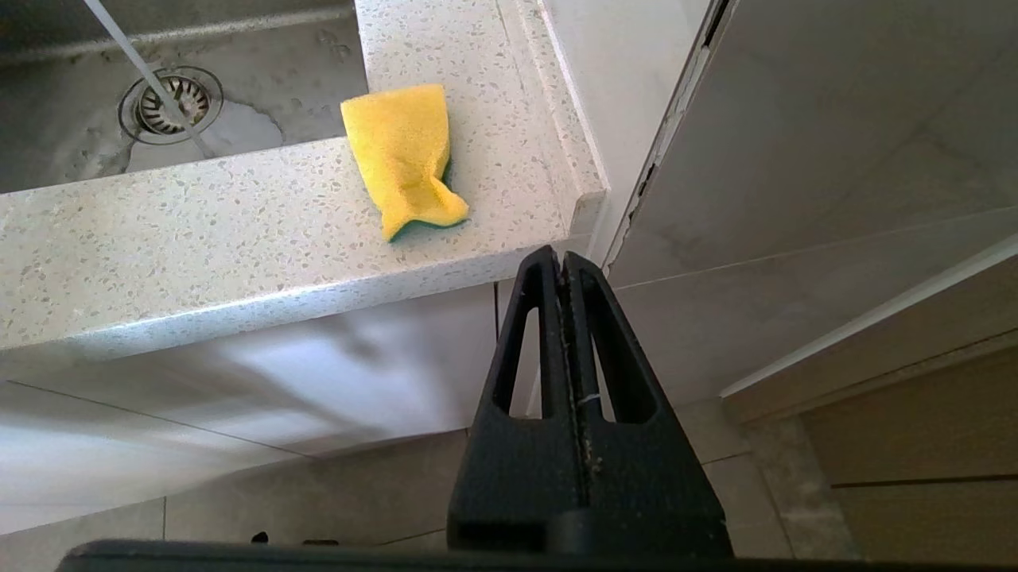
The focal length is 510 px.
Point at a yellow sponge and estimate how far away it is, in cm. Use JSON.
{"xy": [394, 120], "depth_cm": 28.0}
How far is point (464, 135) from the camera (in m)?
0.30
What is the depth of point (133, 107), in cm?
60.7
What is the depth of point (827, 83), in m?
0.19
